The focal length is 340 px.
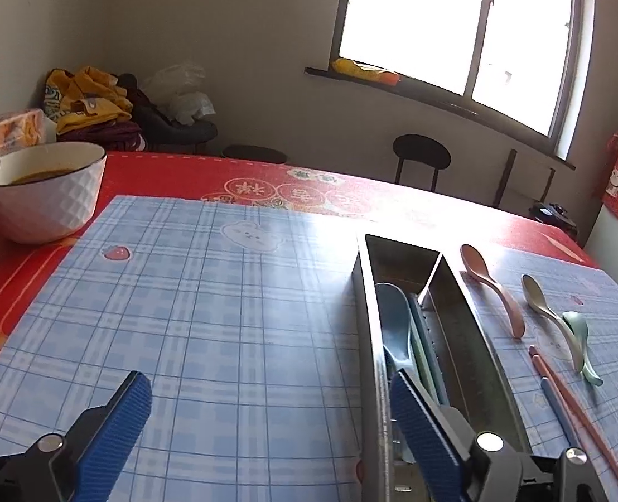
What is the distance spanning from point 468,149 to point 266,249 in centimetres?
139.8

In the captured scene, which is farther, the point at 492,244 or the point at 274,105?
the point at 274,105

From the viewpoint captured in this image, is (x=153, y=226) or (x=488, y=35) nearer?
(x=153, y=226)

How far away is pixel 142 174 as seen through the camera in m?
0.457

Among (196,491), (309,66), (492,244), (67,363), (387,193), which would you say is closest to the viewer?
(196,491)

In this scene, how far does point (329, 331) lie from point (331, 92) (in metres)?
1.170

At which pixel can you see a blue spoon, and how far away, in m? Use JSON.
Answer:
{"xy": [394, 321], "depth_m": 0.254}

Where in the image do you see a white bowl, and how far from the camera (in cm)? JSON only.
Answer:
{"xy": [44, 192], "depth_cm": 23.0}

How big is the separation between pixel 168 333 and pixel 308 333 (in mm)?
99

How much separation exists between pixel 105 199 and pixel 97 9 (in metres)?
1.014

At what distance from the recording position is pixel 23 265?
0.229 meters

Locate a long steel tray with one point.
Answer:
(368, 353)

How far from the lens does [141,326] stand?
0.696ft

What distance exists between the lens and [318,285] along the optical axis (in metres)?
0.300

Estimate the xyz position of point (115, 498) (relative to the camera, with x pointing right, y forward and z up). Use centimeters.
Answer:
(-8.7, 10.9, -11.5)

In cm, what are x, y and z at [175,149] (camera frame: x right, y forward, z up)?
(-41.1, 99.6, 32.9)

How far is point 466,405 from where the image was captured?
206mm

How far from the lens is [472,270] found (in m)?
0.374

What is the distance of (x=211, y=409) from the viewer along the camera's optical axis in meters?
0.171

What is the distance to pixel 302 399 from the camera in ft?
0.629
